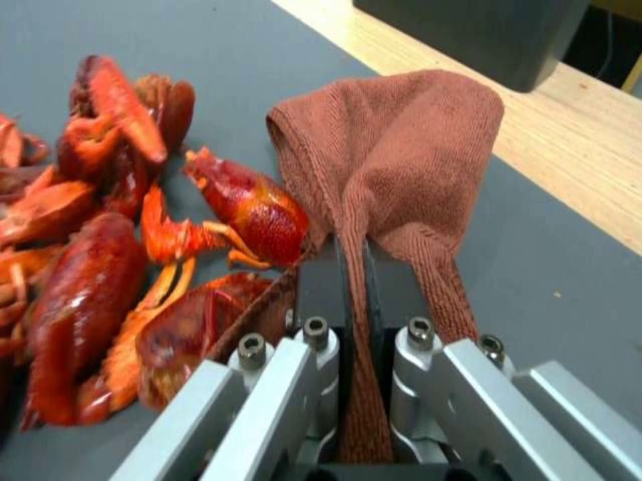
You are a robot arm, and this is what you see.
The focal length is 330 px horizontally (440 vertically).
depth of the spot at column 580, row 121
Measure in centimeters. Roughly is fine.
31 cm.
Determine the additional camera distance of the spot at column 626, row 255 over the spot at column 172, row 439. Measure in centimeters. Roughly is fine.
13 cm.
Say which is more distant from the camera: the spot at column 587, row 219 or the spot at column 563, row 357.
The spot at column 587, row 219.
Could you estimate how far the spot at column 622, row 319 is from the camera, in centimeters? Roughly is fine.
17 cm.
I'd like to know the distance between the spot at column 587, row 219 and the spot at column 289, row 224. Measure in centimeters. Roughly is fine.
20 cm.
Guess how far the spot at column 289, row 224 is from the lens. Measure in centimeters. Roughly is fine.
16 cm.
